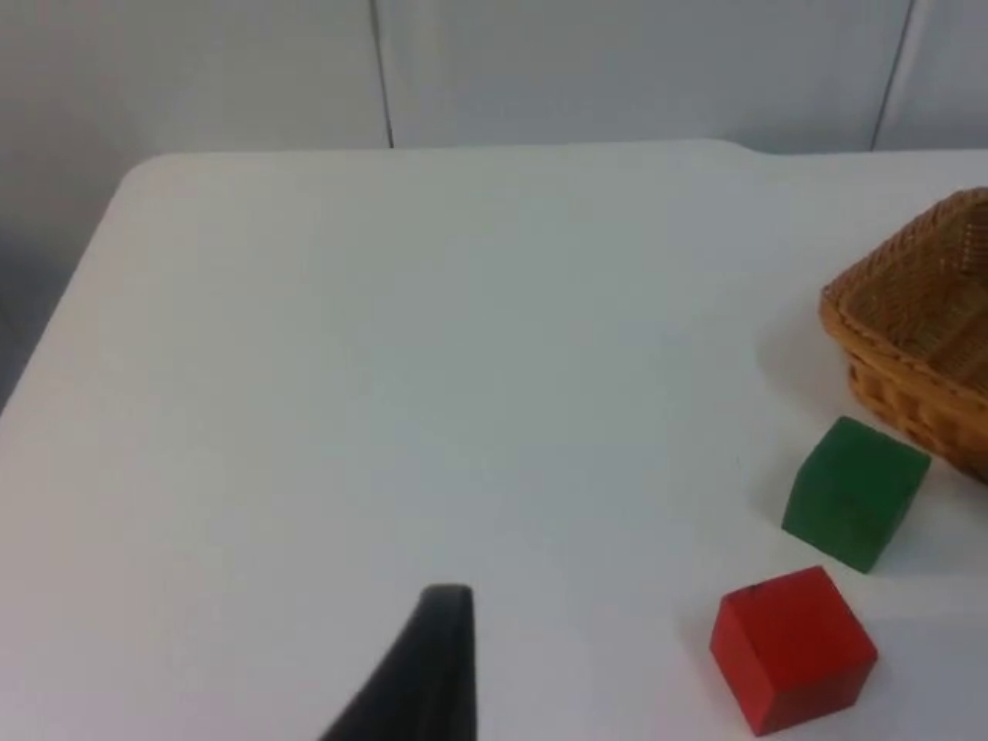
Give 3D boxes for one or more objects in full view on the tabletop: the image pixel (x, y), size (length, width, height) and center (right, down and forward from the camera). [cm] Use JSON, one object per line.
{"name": "red cube", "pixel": [789, 649], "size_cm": [5.1, 4.9, 4.9], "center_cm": [13.1, 12.9, 42.3]}
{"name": "green cube", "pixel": [859, 483], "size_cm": [5.0, 4.9, 5.1], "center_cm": [18.3, 6.7, 48.4]}

